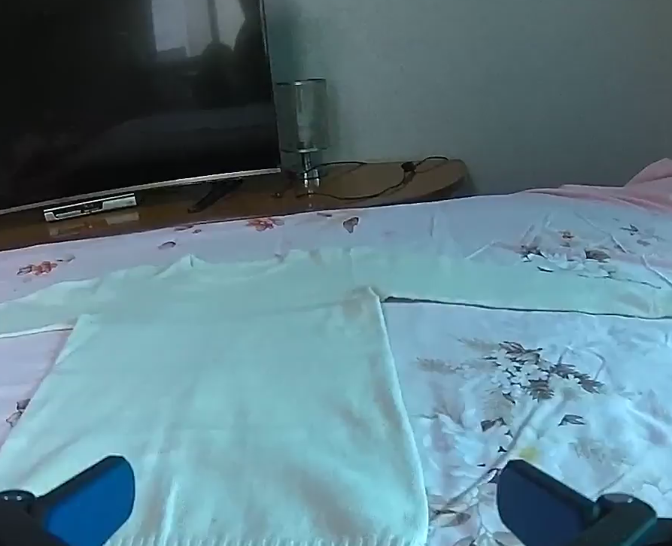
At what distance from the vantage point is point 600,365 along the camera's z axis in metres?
0.513

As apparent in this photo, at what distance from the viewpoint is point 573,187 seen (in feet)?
3.410

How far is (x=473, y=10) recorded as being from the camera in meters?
1.515

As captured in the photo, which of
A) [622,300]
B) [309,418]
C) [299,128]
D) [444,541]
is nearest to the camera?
[444,541]

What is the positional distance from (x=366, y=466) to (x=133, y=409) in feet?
0.758

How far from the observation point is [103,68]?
1.286 m

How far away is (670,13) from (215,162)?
155.3 cm

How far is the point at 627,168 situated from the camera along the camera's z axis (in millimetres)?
1698

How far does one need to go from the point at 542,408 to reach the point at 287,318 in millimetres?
304

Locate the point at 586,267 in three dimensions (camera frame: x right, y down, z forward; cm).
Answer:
(34.8, -1.4, 72.8)

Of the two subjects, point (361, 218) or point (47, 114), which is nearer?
point (361, 218)

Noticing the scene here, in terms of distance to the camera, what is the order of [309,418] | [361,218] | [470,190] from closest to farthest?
[309,418], [361,218], [470,190]

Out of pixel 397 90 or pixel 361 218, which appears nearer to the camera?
pixel 361 218

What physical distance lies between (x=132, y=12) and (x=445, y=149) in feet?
3.218

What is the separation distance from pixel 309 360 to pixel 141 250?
48.0 centimetres

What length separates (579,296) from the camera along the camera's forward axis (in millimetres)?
653

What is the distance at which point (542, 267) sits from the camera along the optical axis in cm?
73.6

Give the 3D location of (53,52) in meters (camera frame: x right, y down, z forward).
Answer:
(-0.723, -0.595, 1.252)

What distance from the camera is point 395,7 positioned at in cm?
150.8

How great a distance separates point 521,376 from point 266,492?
268 mm

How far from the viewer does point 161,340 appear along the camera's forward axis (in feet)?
2.004

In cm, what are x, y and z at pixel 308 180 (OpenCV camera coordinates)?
(-7.4, -25.9, 154.9)

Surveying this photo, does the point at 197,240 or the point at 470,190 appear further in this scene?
the point at 470,190
